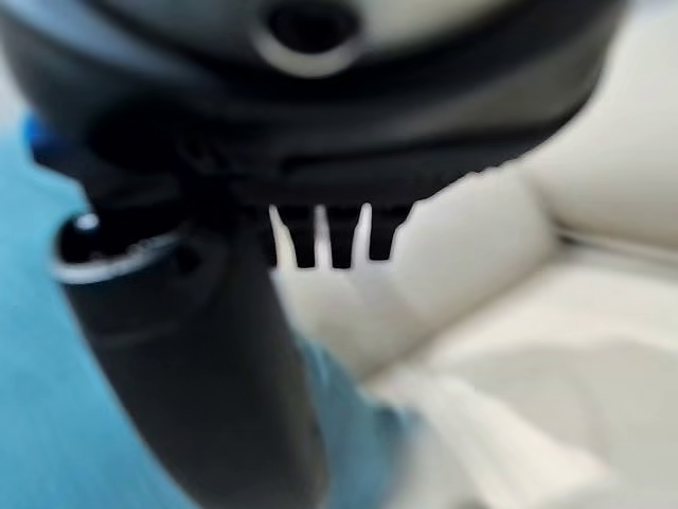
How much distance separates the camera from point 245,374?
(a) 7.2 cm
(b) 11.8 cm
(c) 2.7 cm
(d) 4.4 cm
a
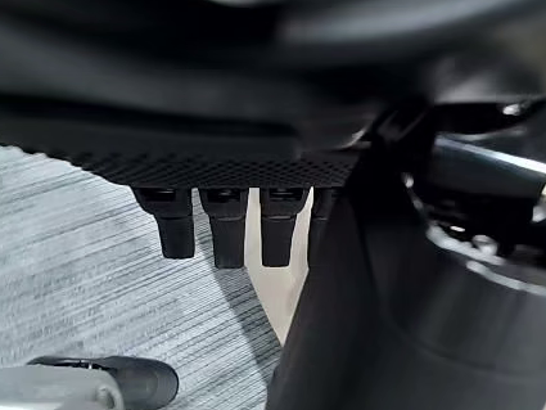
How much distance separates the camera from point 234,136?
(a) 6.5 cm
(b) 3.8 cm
a
